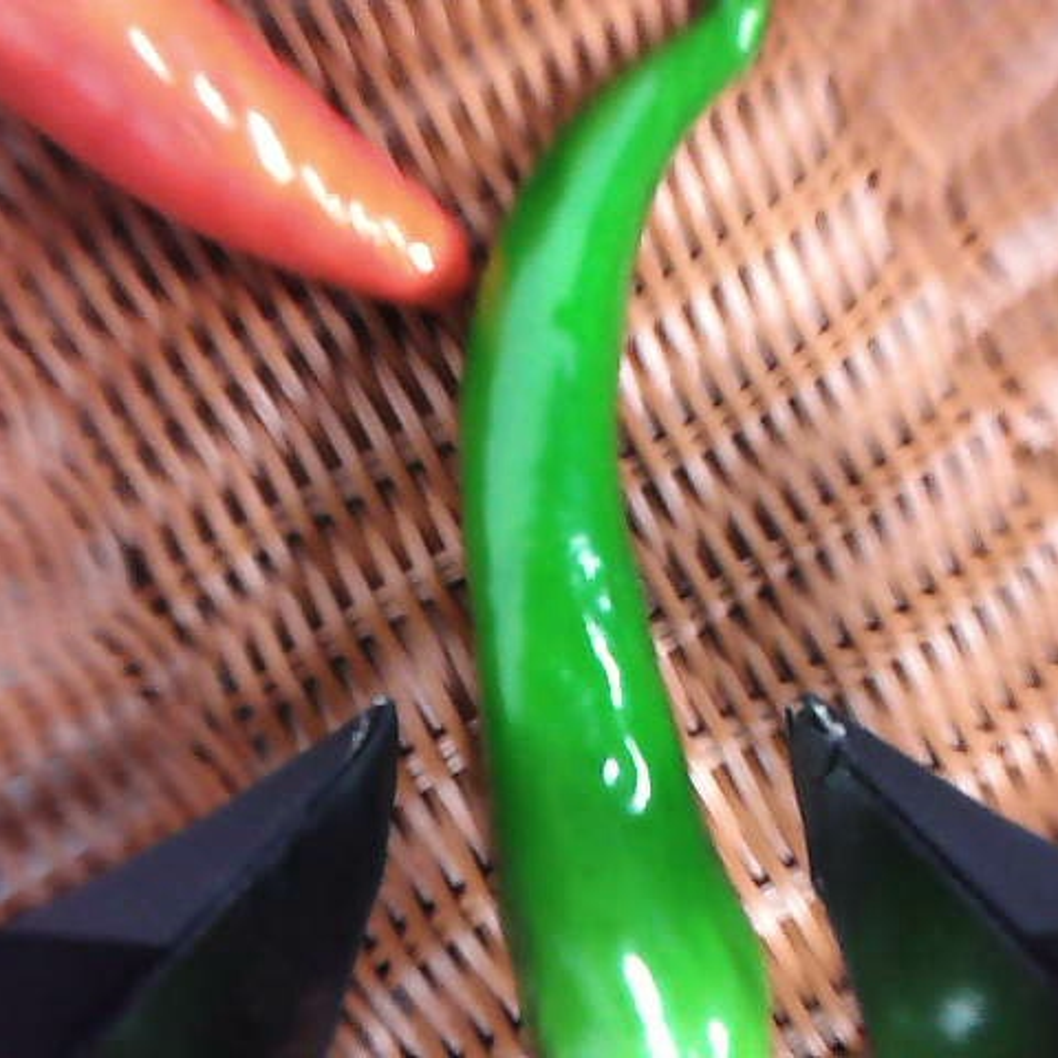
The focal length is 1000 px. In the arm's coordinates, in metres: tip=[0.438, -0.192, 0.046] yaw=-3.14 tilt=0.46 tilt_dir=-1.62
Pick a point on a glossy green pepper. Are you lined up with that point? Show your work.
Glossy green pepper: pixel (571, 640)
Where the gripper would land: (598, 732)
Gap right in the image ≈ -0.003 m
Gap up in the image ≈ 0.013 m
Image right, in the arm's axes = (cos(yaw), sin(yaw)) = (cos(-3.14), sin(-3.14)) = (-1.000, -0.002)
Image up, in the arm's axes = (-sin(yaw), cos(yaw)) = (0.002, -1.000)
Move = gap right * image right + gap up * image up = -0.003 * (-1.000, -0.002) + 0.013 * (0.002, -1.000) = (0.003, -0.013) m
Goal = tip + move = (0.438, -0.192) + (0.003, -0.013) = (0.441, -0.205) m
Distance to move = sqrt(0.003^2 + (-0.013)^2) = 0.013 m
Lined up (within 0.02 m)? 0.013 < 0.02, so yes
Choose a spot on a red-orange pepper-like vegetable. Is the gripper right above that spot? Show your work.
Red-orange pepper-like vegetable: pixel (188, 124)
Where the gripper would land: (598, 732)
Gap right in the image ≈ -0.051 m
Gap up in the image ≈ 0.077 m
Image right, in the arm's axes = (cos(yaw), sin(yaw)) = (cos(-3.14), sin(-3.14)) = (-1.000, -0.002)
Image up, in the arm's axes = (-sin(yaw), cos(yaw)) = (0.002, -1.000)
Move = gap right * image right + gap up * image up = -0.051 * (-1.000, -0.002) + 0.077 * (0.002, -1.000) = (0.051, -0.077) m
Goal = tip + move = (0.438, -0.192) + (0.051, -0.077) = (0.489, -0.269) m
Distance to move = sqrt(0.051^2 + (-0.077)^2) = 0.092 m
Lined up (within 0.02 m)? 0.092 >= 0.02, so no
